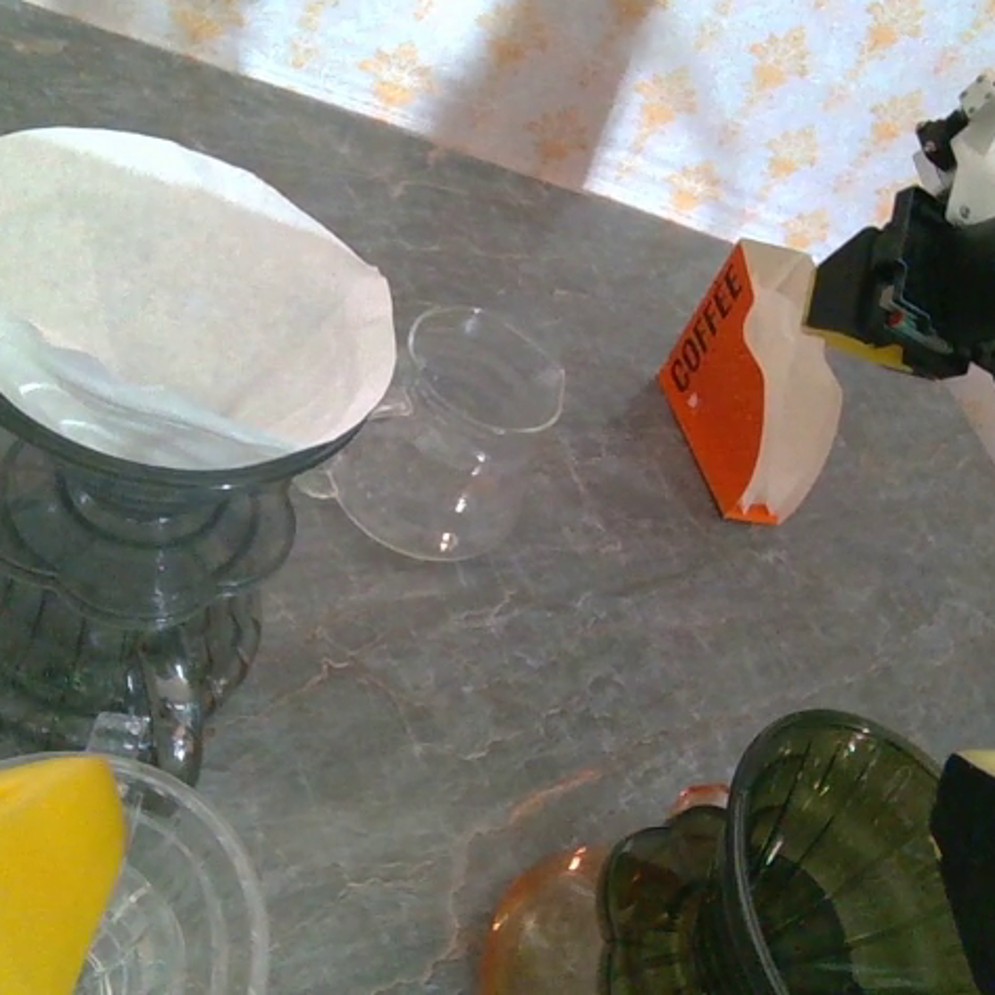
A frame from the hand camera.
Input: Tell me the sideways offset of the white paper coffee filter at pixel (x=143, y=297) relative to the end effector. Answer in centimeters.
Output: It's 10.4 cm to the left.
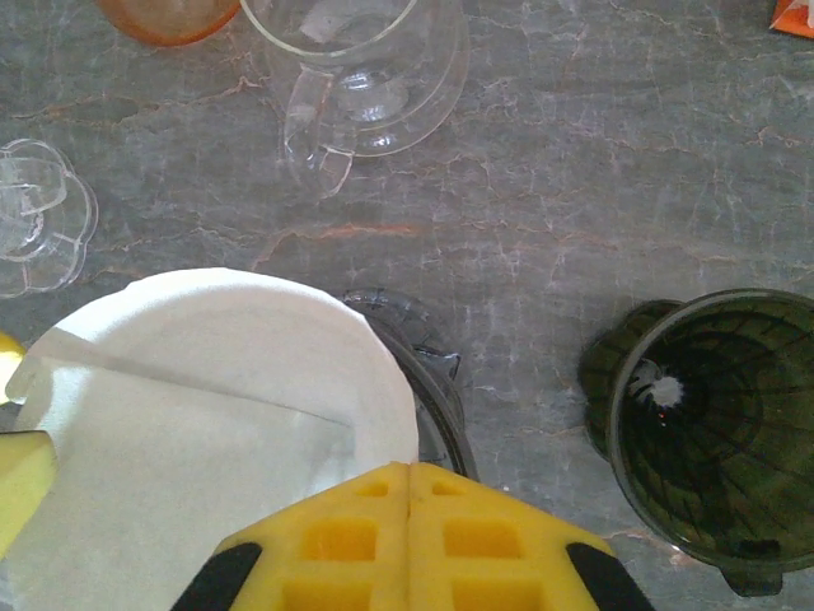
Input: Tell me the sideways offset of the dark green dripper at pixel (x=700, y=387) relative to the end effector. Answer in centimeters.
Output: It's 14.9 cm to the right.
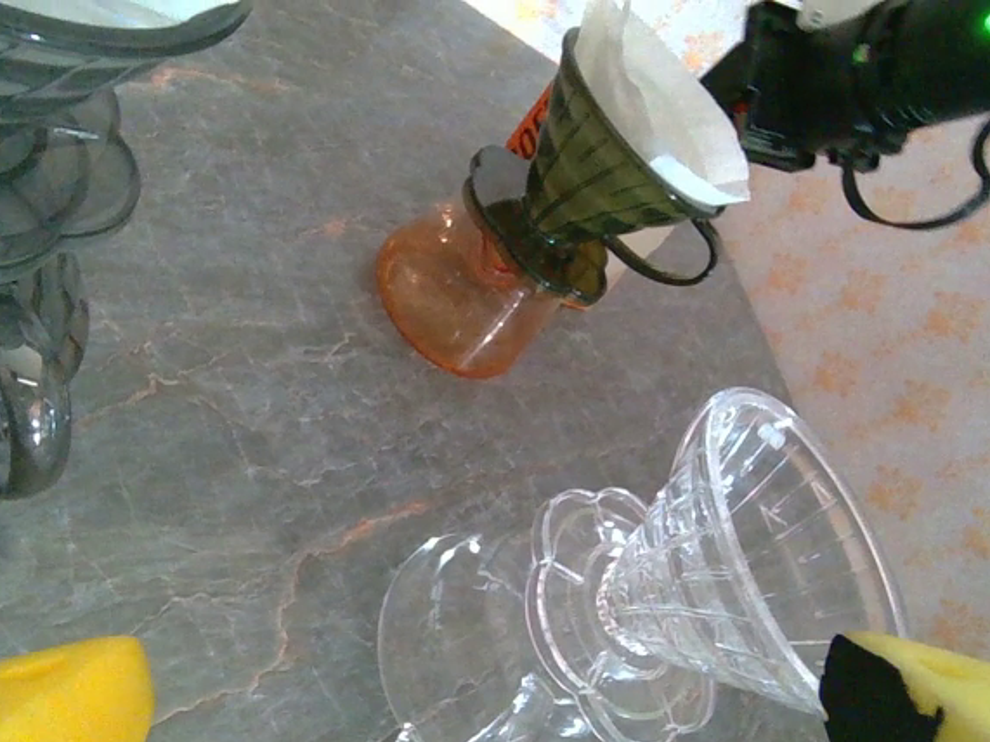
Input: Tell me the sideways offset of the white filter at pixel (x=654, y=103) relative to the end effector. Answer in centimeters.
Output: It's 6.7 cm to the right.
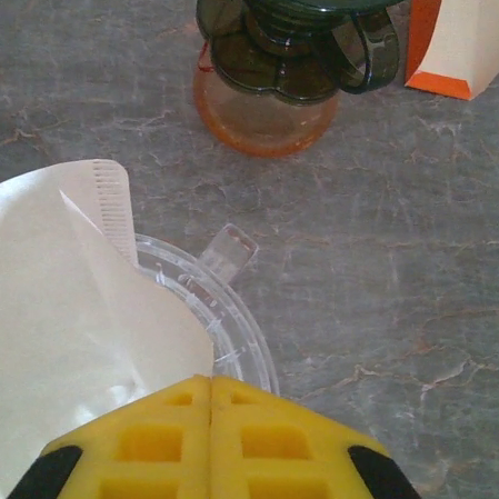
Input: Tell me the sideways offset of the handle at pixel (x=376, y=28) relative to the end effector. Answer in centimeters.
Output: It's 6.0 cm to the right.
